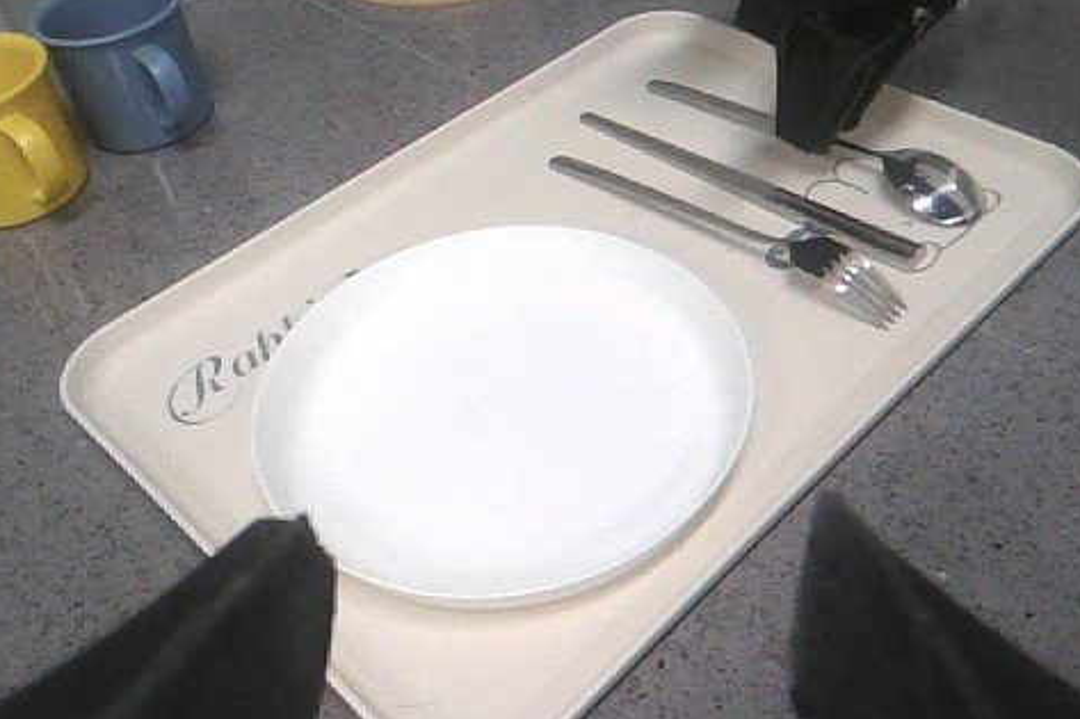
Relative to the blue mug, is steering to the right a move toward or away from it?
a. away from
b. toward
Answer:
a.
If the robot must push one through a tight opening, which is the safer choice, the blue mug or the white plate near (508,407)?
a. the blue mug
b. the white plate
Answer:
a.
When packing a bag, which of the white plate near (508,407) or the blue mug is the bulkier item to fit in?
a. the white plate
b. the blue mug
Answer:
a.
